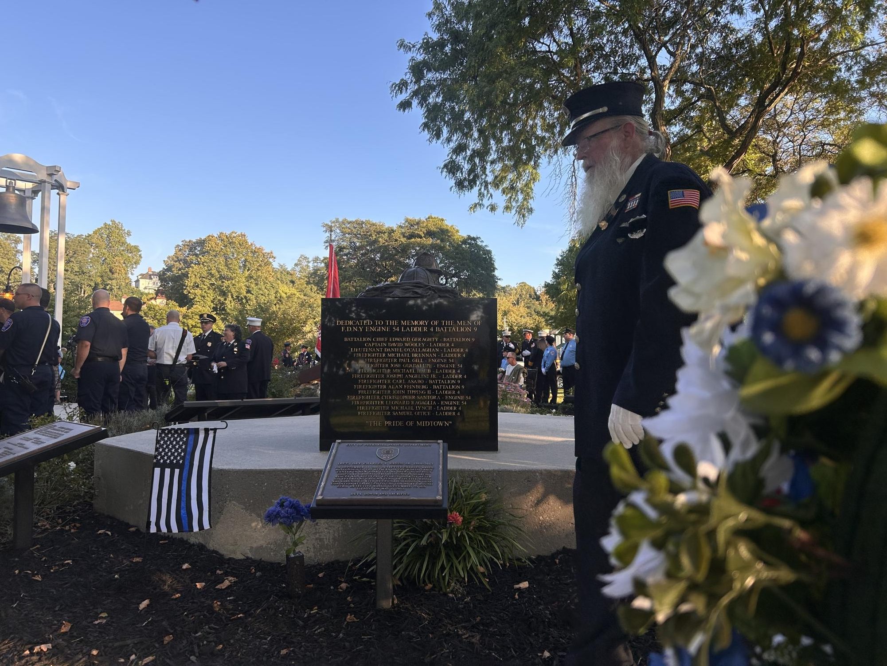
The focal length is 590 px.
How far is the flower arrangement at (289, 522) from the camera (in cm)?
307.4
